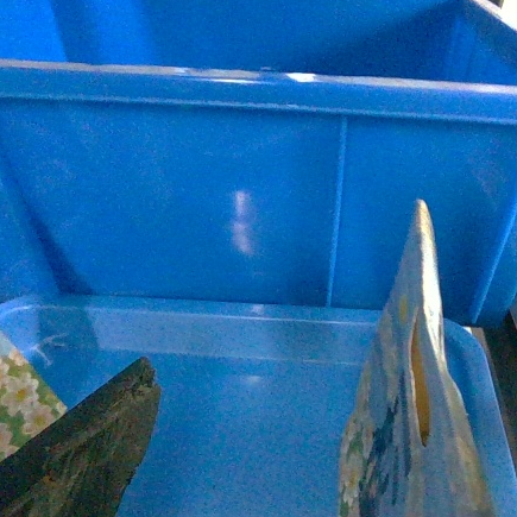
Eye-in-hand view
How much left-right adjustment before the fingers are lined up with the slot handle at 414,435?
Answer:
0.7 in to the right
How far in front of the end effector tip, along its axis, is the slot handle at 414,435?
Answer:
0.5 in
In the hand cam, gripper up or down to aim squarely at the slot handle at 414,435?
Answer:
down
